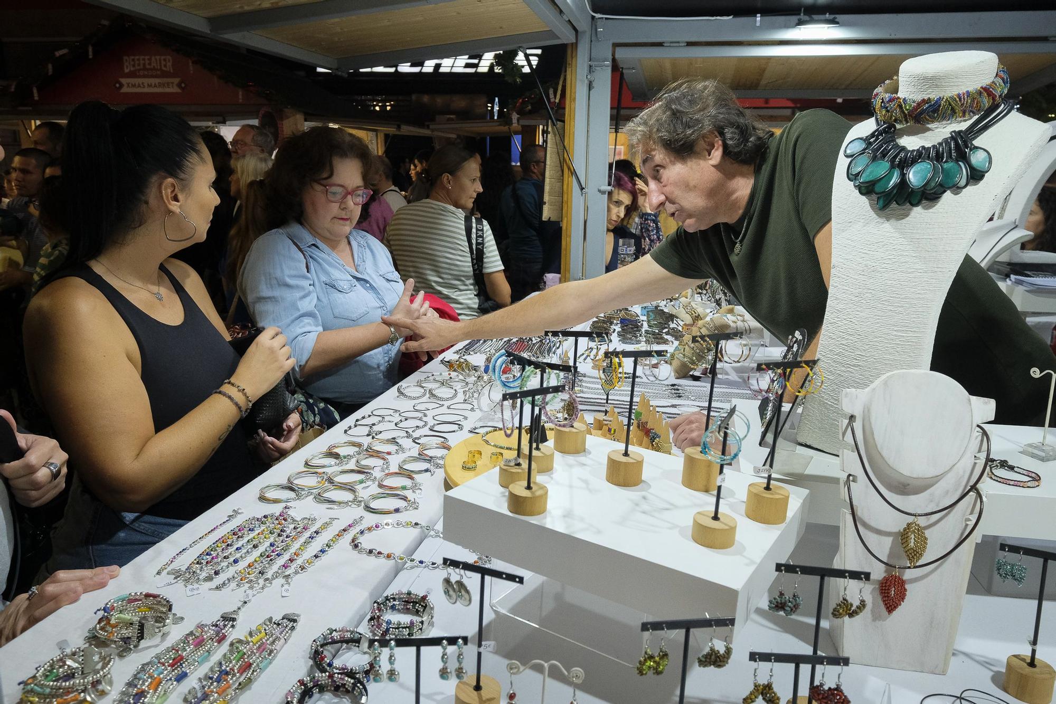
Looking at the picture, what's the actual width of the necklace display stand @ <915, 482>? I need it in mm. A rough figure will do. 139 mm
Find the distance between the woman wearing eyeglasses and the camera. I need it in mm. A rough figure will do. 1932 mm
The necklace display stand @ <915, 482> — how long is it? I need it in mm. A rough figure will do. 319 mm
